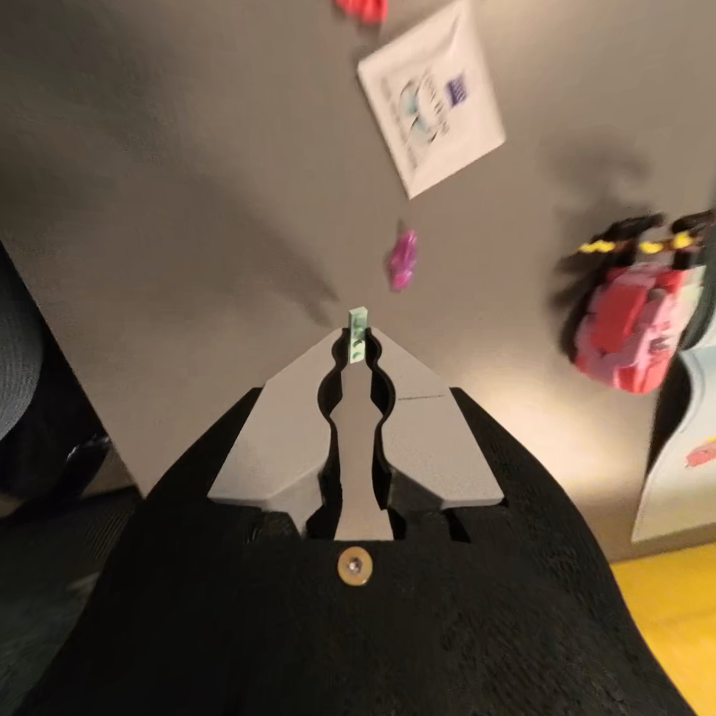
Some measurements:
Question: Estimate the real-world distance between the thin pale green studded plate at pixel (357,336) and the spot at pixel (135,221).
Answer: Straight line: 11.4 centimeters.

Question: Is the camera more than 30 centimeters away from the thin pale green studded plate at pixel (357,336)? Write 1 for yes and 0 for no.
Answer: 0

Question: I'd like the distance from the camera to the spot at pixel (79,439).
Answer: About 29.0 centimeters from the camera.

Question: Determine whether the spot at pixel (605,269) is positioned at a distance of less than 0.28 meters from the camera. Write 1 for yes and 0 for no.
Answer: 1

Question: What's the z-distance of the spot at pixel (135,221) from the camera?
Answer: It's about 13.8 centimeters away.

